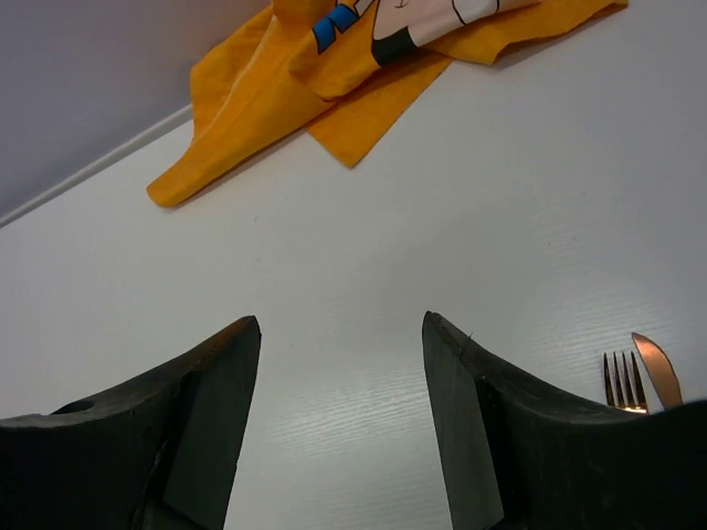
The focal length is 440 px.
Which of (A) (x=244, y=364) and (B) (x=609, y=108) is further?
(B) (x=609, y=108)

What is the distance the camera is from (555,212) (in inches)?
13.76

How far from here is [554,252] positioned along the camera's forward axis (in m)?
0.341

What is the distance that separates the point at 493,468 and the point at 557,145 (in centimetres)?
35.4

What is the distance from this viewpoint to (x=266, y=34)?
0.501m

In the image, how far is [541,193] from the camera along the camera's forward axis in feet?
1.177

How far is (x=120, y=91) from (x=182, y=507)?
2.018 feet

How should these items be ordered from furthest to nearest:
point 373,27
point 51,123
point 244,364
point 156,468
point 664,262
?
1. point 51,123
2. point 373,27
3. point 664,262
4. point 244,364
5. point 156,468

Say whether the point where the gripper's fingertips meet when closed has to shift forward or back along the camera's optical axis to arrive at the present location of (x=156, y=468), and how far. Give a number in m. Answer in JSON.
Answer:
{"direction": "back", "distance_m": 0.077}

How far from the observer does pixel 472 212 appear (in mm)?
380

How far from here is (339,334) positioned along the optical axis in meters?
0.401

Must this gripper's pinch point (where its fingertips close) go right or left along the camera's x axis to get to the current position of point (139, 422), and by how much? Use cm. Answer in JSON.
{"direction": "left", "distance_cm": 2.9}

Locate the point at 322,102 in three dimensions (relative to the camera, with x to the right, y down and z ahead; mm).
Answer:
(-36, -178, 466)

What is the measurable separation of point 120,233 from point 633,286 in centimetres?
59.2

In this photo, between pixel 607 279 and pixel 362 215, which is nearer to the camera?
pixel 607 279

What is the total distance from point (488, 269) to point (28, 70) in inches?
22.45

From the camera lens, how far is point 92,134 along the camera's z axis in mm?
619

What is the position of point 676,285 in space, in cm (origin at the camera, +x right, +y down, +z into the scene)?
(22.3, 1.2, 30.0)

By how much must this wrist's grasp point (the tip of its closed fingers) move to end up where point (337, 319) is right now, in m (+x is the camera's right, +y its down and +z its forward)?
(-0.012, 0.029, 0.258)

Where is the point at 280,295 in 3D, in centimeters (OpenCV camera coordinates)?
(-7.6, 2.7, 44.2)

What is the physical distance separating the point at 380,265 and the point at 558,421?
0.347m

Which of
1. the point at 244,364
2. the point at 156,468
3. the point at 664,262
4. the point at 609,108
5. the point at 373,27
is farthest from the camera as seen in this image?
the point at 373,27

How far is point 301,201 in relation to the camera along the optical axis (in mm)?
467

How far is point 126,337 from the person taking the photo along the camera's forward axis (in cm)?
52.2

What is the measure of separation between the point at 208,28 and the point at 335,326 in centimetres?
37.9

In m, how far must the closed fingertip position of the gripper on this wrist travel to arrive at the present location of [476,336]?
0.226

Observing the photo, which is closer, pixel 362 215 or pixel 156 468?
pixel 156 468
